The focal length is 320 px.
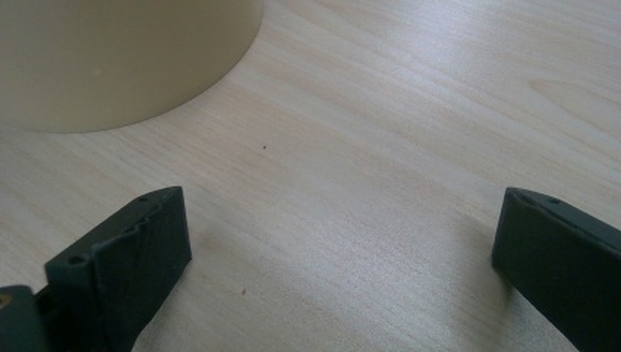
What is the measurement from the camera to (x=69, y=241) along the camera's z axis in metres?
0.10

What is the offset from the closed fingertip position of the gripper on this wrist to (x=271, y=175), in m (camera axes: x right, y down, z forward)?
(-0.022, -0.007, 0.002)

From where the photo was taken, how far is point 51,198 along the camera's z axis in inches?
4.32

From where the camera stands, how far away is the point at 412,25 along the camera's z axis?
0.15m

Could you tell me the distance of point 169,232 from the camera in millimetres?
76

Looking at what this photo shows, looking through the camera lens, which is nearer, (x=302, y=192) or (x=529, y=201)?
(x=529, y=201)

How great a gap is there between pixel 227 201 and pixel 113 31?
61 mm

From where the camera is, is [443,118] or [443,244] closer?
[443,244]

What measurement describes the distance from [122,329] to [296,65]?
11.3cm

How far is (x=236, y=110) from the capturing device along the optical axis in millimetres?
127

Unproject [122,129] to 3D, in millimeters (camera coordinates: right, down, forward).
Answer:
(-73, -18, 123)

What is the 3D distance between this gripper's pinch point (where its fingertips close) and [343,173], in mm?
8

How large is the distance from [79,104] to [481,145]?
0.474ft

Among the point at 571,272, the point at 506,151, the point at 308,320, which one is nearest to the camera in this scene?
the point at 571,272

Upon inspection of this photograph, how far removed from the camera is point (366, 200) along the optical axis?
0.11m

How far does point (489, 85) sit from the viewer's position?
0.13m

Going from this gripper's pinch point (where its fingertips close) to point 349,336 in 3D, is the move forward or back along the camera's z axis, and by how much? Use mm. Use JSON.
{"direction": "back", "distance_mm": 22}

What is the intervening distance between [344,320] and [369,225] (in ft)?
0.10

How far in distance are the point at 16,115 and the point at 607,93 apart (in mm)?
229

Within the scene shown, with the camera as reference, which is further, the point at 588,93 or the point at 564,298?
the point at 588,93

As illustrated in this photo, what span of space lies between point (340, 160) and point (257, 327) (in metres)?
0.06

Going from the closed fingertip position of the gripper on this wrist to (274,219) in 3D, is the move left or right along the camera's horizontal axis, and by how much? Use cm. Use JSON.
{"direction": "left", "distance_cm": 2.1}

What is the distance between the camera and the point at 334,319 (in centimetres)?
9.3

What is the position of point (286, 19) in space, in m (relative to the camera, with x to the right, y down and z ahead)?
(-0.011, -0.074, 0.151)

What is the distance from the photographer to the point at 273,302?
0.10m

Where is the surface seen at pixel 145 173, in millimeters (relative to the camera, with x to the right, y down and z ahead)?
(-59, -1, 114)

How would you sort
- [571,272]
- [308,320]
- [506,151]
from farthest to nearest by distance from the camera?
1. [506,151]
2. [308,320]
3. [571,272]
